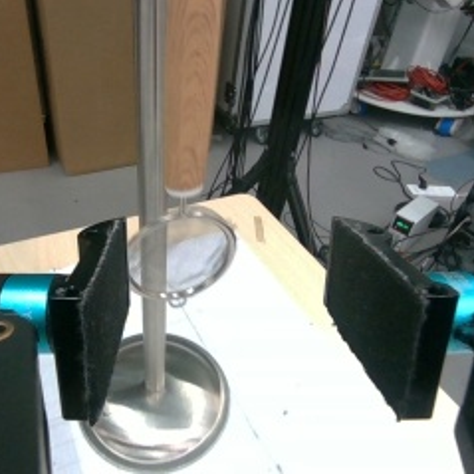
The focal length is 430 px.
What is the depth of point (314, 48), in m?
1.19
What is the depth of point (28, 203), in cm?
173.9
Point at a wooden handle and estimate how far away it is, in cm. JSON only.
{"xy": [195, 28], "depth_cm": 17.8}
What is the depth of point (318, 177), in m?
2.09
